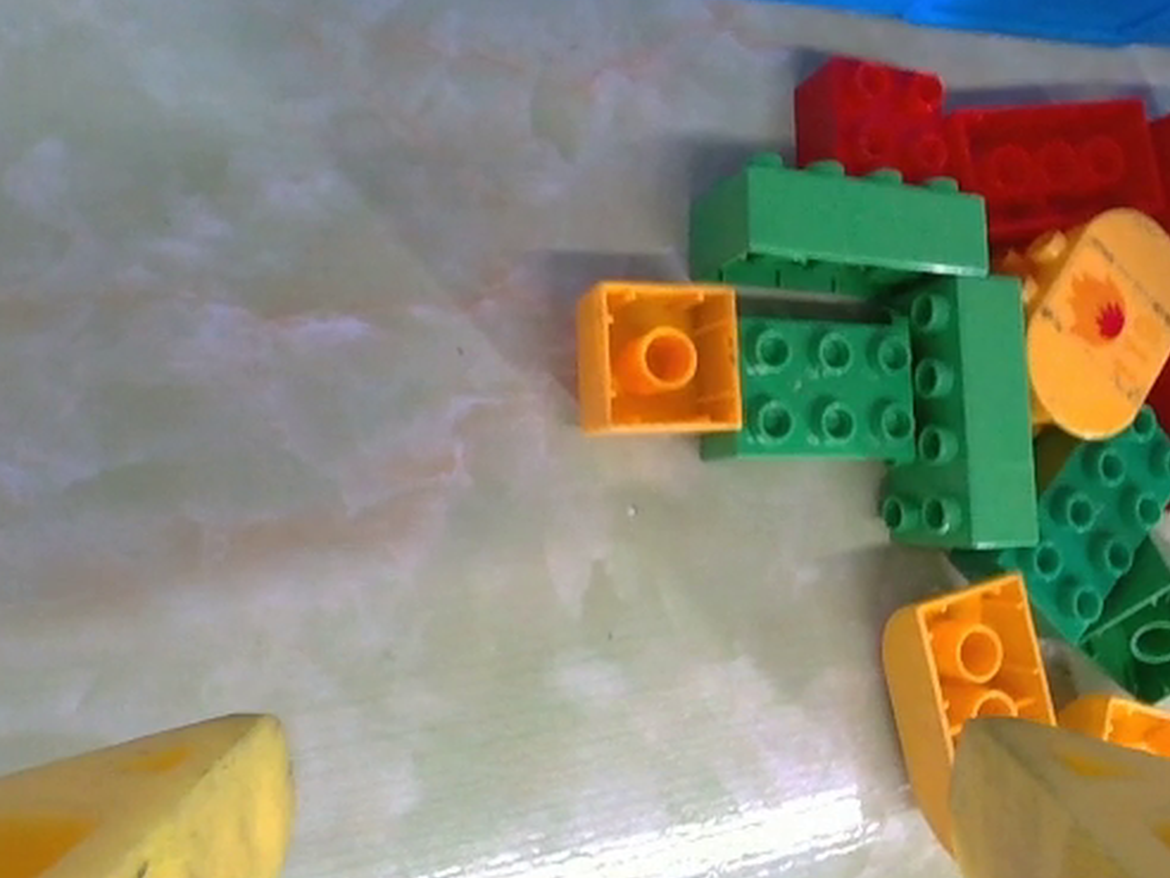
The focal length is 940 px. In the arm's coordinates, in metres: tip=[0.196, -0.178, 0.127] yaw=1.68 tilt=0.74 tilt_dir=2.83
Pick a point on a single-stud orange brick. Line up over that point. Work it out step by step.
Single-stud orange brick: at (659, 353)
Spot straight below the gripper: (438, 623)
Error right in the image ~ 0.044 m
Error up in the image ~ 0.059 m
Image right, in the arm's axes = (cos(yaw), sin(yaw)) = (cos(1.68), sin(1.68)) = (-0.109, 0.994)
Image up, in the arm's axes = (-sin(yaw), cos(yaw)) = (-0.994, -0.109)
Move = error right * image right + error up * image up = 0.044 * (-0.109, 0.994) + 0.059 * (-0.994, -0.109) = (-0.063, 0.037) m
Target = tip + move = (0.196, -0.178) + (-0.063, 0.037) = (0.133, -0.141) m
Length of the move = sqrt((-0.063)**2 + 0.037**2) = 0.073 m
Already lined up (within 0.02 m)? 0.073 >= 0.02, so no
